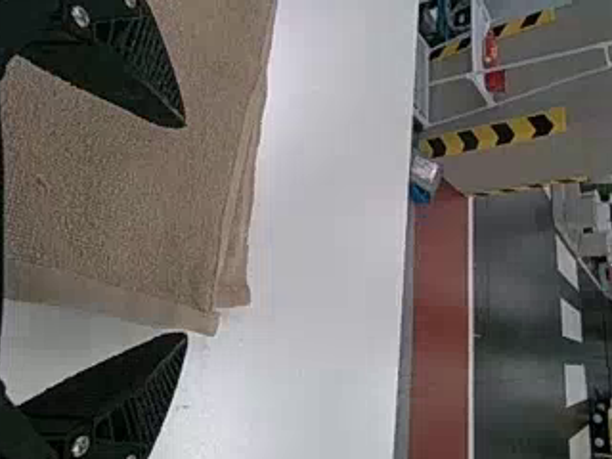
**Looking at this photo, what's the depth of the towel at pixel (111,192)? Measure in cm. A rough figure will do.**
23

**distance camera the spot at pixel (444,138)
Measure in cm. A rough figure will do.**
233

**is the spot at pixel (586,43) behind the spot at pixel (182,218) depth-wise**
Yes

**In this picture, how far from the camera is the spot at pixel (438,155)? Measure in cm. A rough figure will do.**
241

**How far are the spot at pixel (559,322) and the towel at pixel (111,192) from each other? Measure in cm. A rough figure will do.**
676

**Distance, the spot at pixel (586,43) to the spot at pixel (444,138)? Measure in cm. A rough figure will do.**
83

